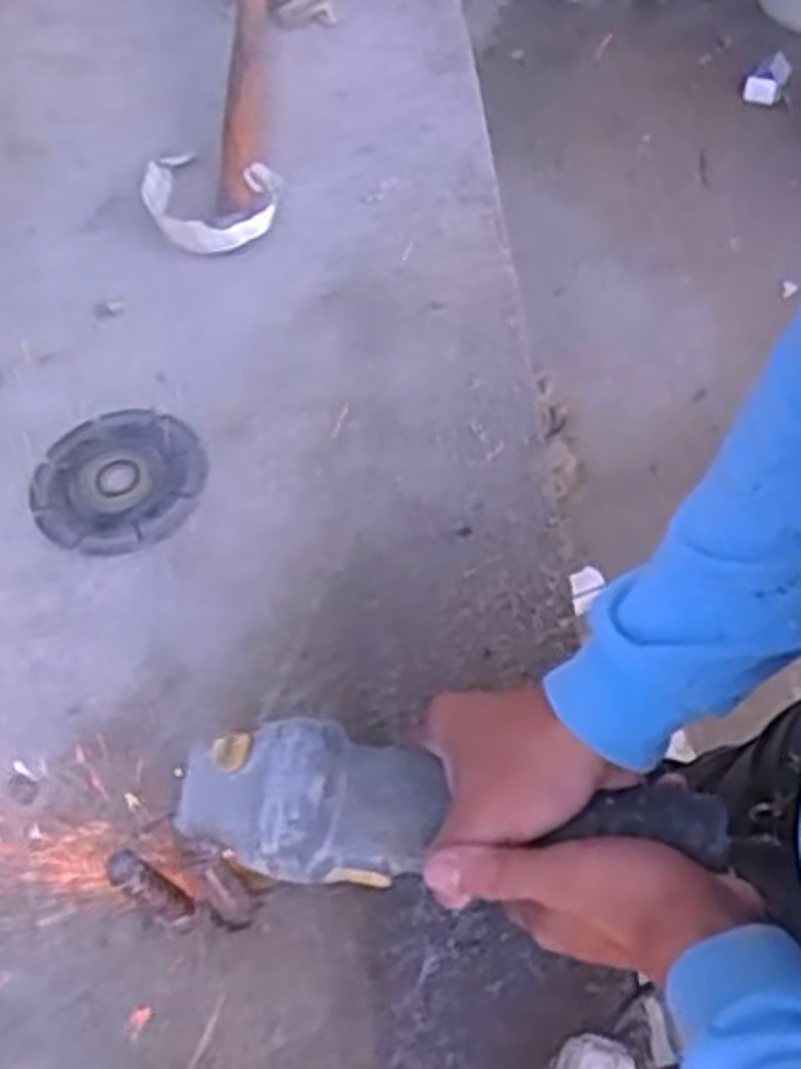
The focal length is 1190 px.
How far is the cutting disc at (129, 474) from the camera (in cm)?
73.7
